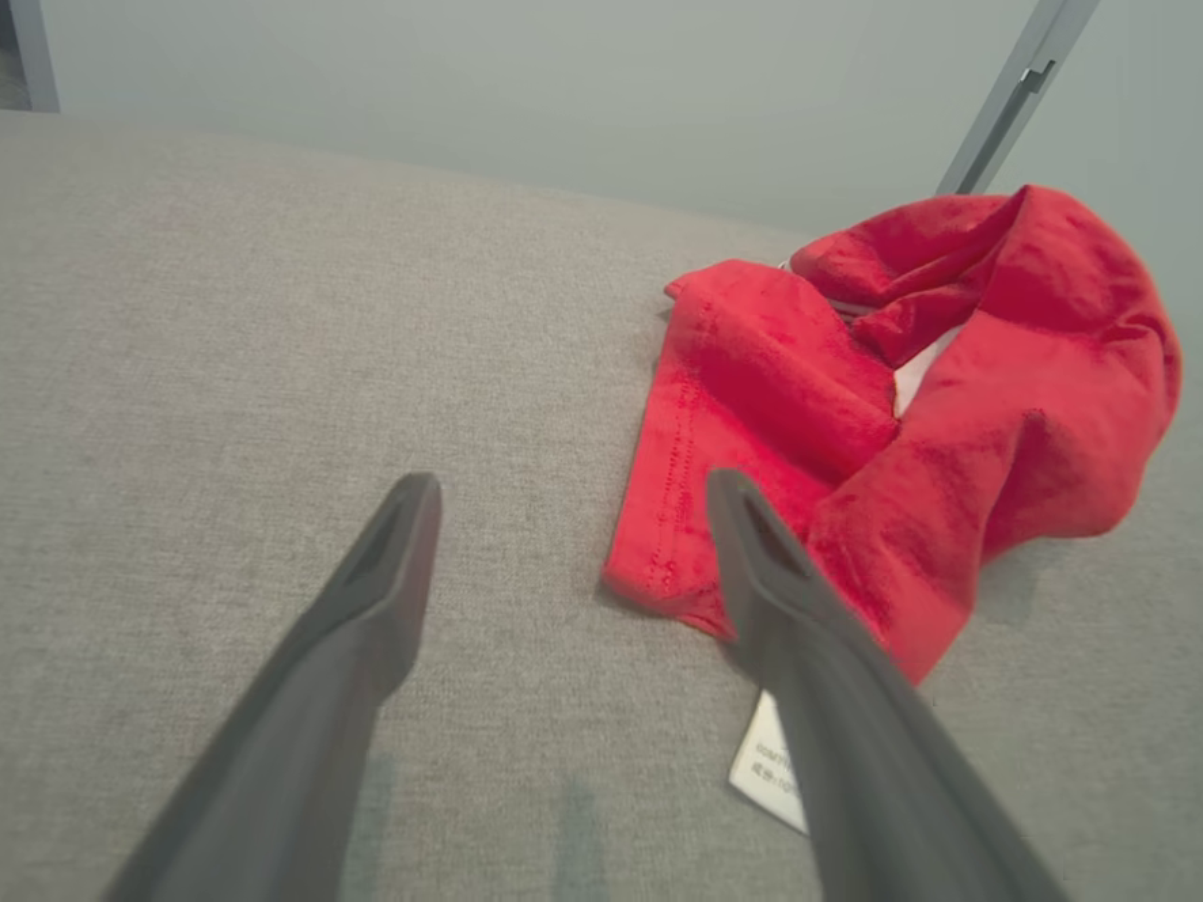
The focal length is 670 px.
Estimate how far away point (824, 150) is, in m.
0.718
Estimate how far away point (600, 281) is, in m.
0.316
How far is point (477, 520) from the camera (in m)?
0.194
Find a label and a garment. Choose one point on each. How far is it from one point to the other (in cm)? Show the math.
Label: pixel (766, 768), depth ≈ 16.4 cm
Garment: pixel (938, 401), depth ≈ 20.5 cm
Offset across the image ≈ 11.4 cm
Depth offset = 20.5 - 16.4 = 4.1 cm
Distance = √(offset across the image² + depth offset²) = √(11.4² + 4.1²) = 12.1 cm
